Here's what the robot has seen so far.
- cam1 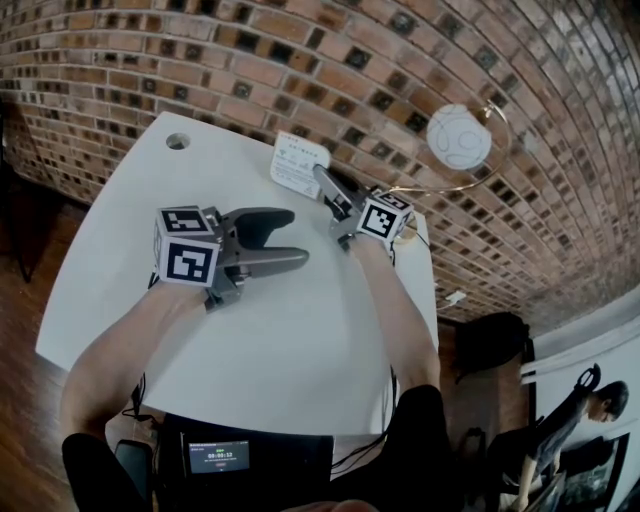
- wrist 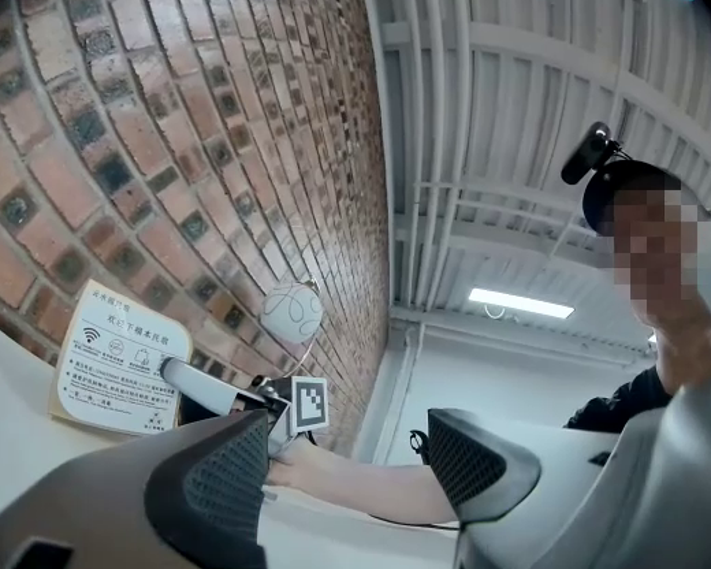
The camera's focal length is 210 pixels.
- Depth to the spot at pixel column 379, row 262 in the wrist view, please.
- 1.72 m.
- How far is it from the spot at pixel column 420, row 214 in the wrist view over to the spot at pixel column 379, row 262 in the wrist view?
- 0.66 m.
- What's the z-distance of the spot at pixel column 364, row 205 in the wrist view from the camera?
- 1.11 m.
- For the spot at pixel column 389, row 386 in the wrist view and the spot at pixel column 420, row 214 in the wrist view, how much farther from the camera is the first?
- 0.98 m.
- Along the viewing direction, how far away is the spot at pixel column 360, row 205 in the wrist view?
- 1.05 m.
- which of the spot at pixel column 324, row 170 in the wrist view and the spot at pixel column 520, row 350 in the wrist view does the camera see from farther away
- The spot at pixel column 520, row 350 in the wrist view.
